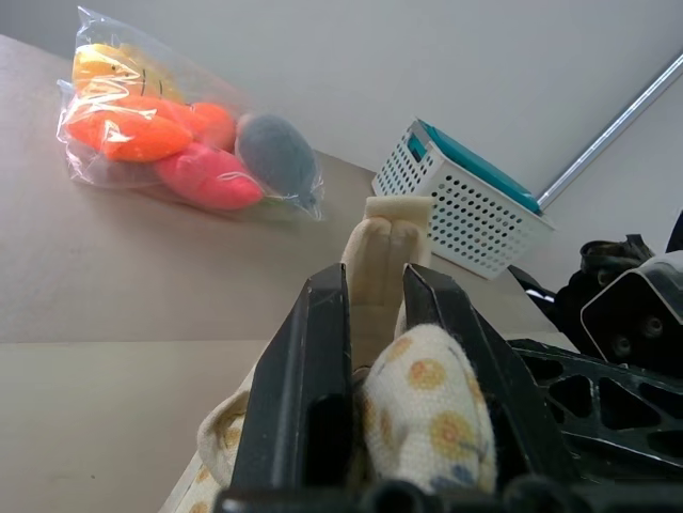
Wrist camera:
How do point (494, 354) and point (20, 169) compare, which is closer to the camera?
Point (494, 354).

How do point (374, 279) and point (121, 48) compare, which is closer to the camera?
Point (374, 279).

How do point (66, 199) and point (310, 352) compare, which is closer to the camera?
Point (310, 352).

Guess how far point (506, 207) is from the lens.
21.6 inches.

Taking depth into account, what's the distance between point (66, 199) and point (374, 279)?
10.0 inches.

